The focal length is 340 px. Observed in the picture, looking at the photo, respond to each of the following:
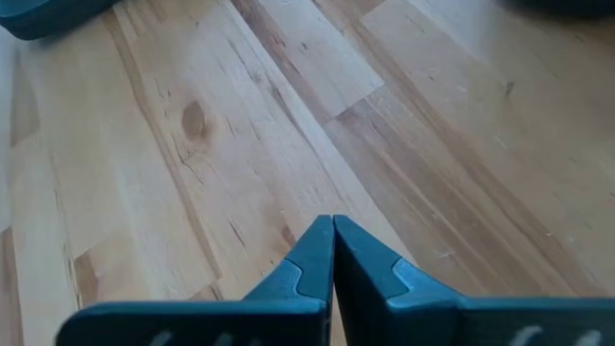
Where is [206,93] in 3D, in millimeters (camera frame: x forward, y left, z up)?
(229, 68, 54)

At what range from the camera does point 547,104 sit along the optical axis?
0.538ft

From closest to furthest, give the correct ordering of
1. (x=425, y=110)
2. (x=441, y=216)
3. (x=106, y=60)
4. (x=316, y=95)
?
(x=441, y=216) → (x=425, y=110) → (x=316, y=95) → (x=106, y=60)

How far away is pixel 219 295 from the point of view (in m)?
0.178

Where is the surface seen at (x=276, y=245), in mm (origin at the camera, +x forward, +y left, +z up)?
(179, 16, -38)

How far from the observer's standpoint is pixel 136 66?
0.851 ft

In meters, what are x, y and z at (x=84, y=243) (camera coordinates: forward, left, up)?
(0.215, 0.143, -0.045)

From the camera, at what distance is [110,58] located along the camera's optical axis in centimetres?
27.2

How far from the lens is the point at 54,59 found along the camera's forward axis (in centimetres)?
29.4

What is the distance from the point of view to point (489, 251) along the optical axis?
15.0 centimetres

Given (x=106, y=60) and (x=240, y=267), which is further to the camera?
(x=106, y=60)

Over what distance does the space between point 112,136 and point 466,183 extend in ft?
0.754

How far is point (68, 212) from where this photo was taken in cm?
22.8

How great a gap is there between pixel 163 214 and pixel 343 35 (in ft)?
0.513

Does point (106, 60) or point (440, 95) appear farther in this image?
point (106, 60)

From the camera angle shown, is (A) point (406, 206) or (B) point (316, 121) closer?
(A) point (406, 206)

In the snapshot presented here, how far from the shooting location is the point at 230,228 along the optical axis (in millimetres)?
190

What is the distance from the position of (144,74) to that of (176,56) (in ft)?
0.095

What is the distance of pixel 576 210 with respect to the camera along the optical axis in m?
0.146

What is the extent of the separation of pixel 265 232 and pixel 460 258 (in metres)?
0.095

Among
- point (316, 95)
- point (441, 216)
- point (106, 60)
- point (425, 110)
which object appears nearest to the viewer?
point (441, 216)

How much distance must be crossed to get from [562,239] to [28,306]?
0.295 m

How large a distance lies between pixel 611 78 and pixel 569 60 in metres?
0.019
